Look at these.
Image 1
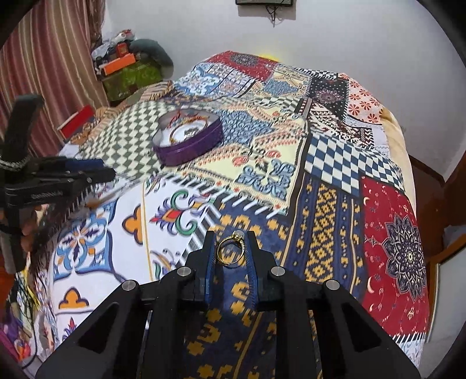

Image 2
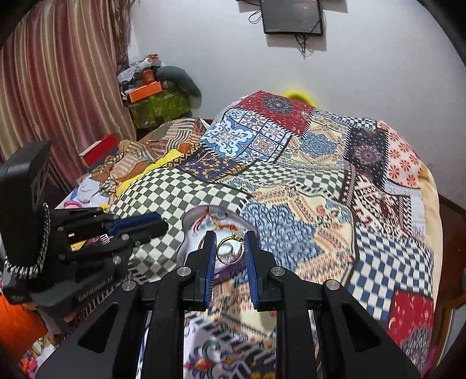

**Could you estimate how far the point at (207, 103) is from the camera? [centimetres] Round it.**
155 centimetres

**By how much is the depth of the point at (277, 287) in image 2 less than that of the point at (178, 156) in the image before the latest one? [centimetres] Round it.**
15 centimetres

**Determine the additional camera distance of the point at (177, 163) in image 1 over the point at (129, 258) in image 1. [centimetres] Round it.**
11 centimetres

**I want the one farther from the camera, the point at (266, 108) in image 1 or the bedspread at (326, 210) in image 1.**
The point at (266, 108) in image 1

